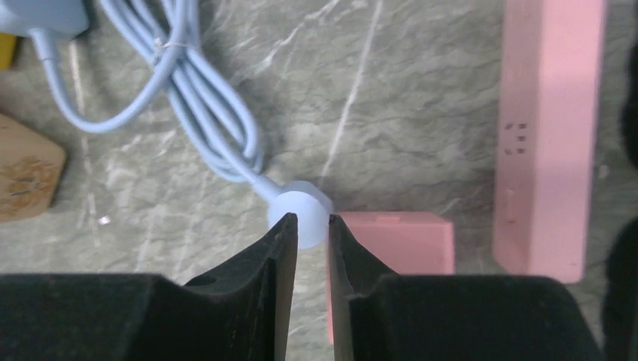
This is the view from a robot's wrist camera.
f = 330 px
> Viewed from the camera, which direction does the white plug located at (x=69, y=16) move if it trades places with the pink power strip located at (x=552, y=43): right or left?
Right.
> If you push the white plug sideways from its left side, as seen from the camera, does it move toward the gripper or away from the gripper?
Toward the gripper.
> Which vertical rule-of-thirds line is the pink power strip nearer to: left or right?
Right.
